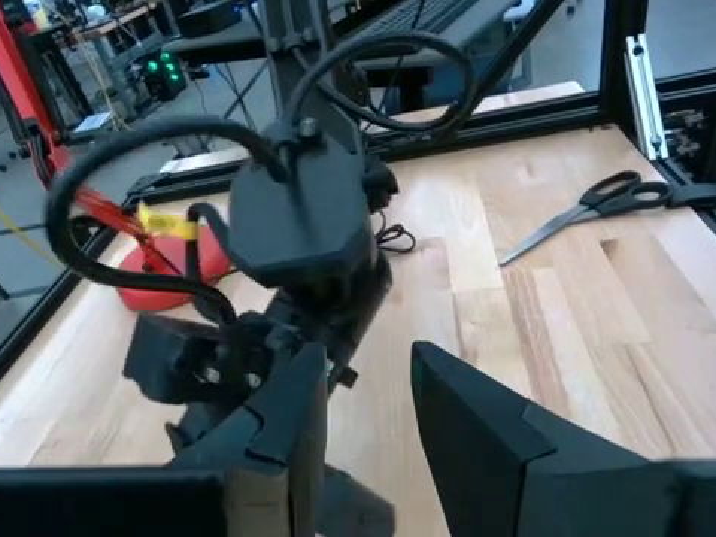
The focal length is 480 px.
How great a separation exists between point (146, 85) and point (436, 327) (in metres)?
5.608

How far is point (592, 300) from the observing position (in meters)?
0.416

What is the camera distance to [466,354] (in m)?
0.397

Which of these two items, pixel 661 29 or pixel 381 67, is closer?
pixel 381 67

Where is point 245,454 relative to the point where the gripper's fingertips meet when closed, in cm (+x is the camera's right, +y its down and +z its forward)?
(-1.5, 0.3, -5.1)

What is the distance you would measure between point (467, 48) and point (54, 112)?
2.564 ft

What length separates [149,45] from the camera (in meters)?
5.250

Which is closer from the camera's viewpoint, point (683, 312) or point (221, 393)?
point (221, 393)

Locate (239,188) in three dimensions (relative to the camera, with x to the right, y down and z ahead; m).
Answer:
(-0.051, -0.034, 0.202)

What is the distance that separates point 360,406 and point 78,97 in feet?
18.011

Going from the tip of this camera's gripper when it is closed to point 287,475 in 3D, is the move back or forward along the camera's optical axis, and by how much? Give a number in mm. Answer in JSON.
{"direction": "back", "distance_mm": 53}

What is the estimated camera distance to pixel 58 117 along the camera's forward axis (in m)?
0.332

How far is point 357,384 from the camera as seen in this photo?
39.4cm

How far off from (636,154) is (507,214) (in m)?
0.180

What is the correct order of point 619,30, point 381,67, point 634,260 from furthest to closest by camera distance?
point 381,67 > point 619,30 > point 634,260

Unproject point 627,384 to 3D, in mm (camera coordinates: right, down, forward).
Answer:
(185, 80, 347)

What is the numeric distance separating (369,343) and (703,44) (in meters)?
3.505

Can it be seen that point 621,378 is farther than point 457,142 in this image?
No

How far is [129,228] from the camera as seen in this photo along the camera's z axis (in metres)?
0.476

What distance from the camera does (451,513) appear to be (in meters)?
0.084

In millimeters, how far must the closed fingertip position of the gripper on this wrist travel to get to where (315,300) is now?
141

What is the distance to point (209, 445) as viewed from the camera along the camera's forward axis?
6.2 cm

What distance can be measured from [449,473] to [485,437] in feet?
0.062

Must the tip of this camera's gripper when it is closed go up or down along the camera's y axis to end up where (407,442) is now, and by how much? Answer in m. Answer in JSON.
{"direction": "down", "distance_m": 0.103}

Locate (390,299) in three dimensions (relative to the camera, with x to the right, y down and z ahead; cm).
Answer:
(2.9, 2.9, 46.8)

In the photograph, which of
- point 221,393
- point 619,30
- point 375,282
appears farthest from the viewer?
point 619,30

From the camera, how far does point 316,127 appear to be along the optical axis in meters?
0.212
